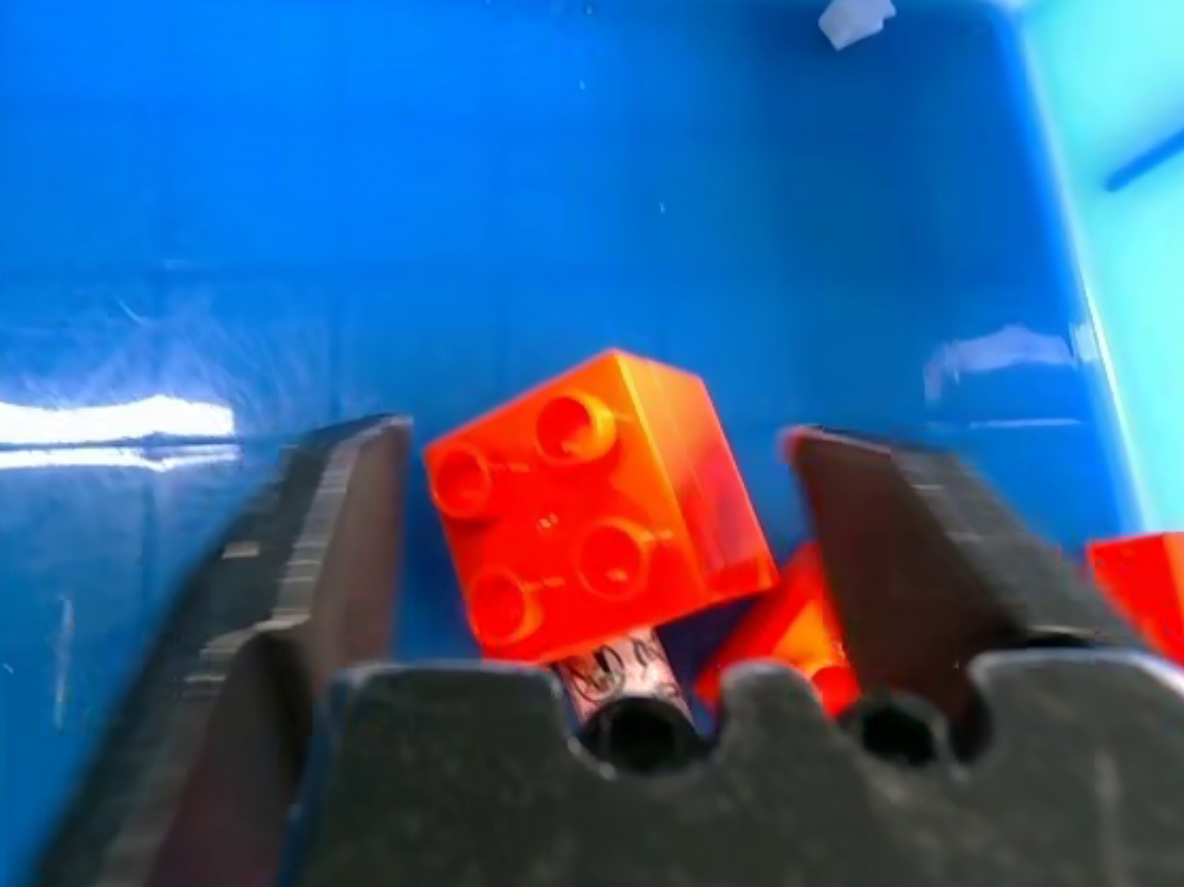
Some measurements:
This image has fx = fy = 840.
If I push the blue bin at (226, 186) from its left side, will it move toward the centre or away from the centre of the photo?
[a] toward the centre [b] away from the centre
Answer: [a]
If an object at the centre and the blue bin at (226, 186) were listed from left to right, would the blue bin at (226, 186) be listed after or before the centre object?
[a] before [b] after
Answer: [a]
